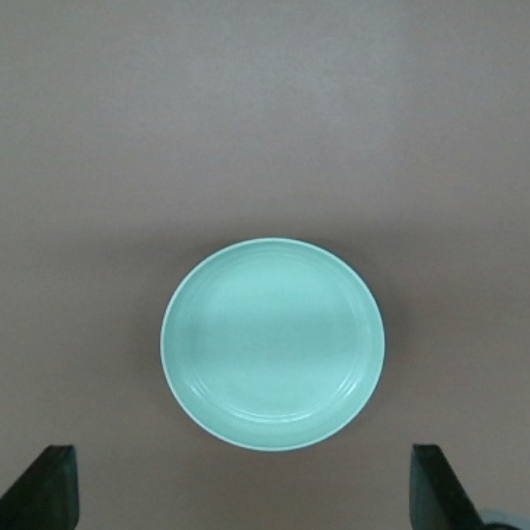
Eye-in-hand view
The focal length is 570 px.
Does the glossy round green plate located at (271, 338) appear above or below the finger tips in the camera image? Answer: above
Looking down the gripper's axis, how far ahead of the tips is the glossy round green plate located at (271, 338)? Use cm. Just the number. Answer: 34.8
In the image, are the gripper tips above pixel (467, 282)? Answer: no
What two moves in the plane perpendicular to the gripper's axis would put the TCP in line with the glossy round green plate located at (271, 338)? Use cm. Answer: 0.1 to the right; 5.5 down
